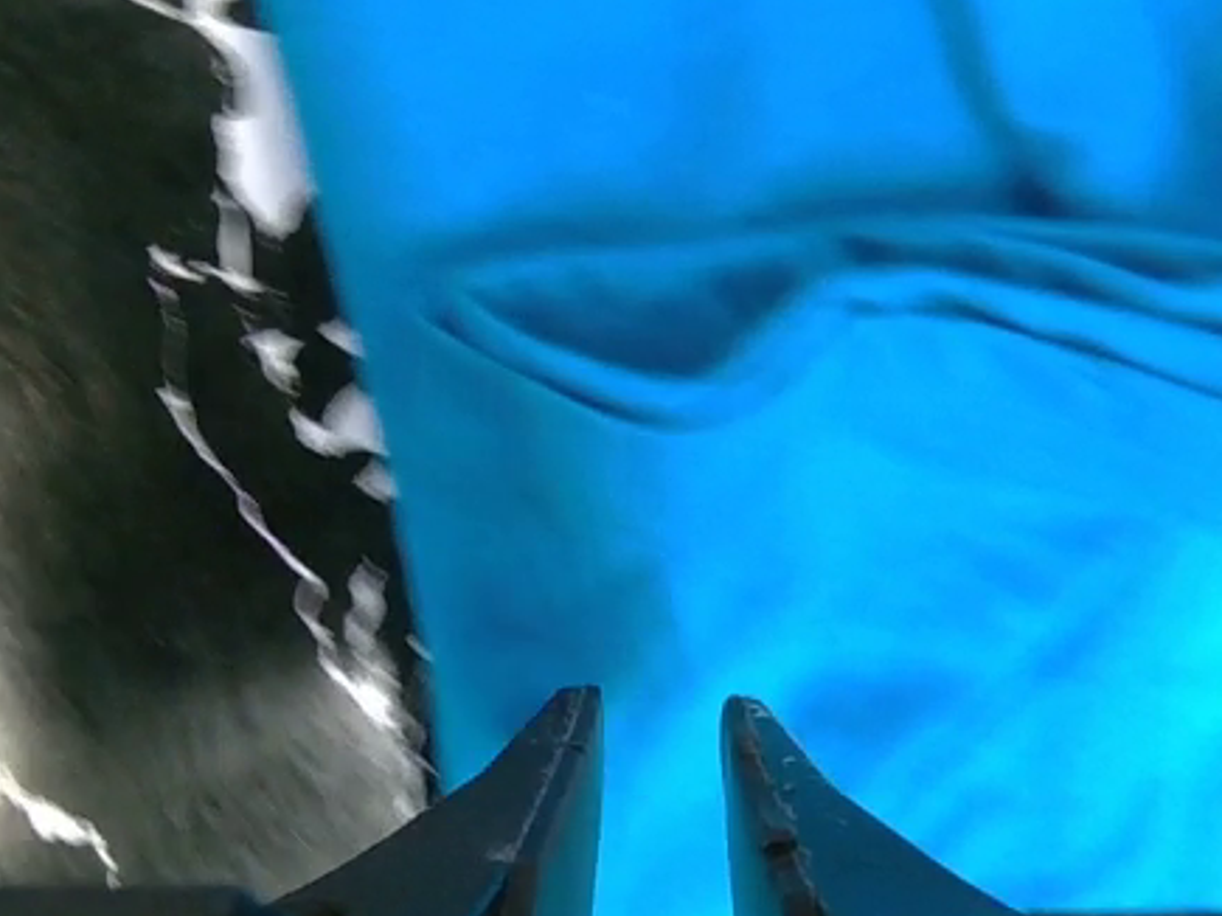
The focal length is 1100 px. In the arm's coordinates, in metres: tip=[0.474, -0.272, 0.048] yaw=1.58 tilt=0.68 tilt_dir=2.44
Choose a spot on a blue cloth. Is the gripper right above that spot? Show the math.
Blue cloth: at (936, 324)
Going straight down, the gripper lands at: (632, 694)
Error right in the image ≈ 0.046 m
Error up in the image ≈ 0.050 m
Image right, in the arm's axes = (cos(yaw), sin(yaw)) = (cos(1.58), sin(1.58)) = (-0.009, 1.000)
Image up, in the arm's axes = (-sin(yaw), cos(yaw)) = (-1.000, -0.009)
Move = error right × image right + error up × image up = 0.046 × (-0.009, 1.000) + 0.050 × (-1.000, -0.009) = (-0.050, 0.046) m
Goal = tip + move = (0.474, -0.272) + (-0.050, 0.046) = (0.424, -0.226) m
Distance to move = √((-0.050)² + 0.046²) = 0.068 m
Lined up (within 0.02 m)? 0.068 ≥ 0.02, so no
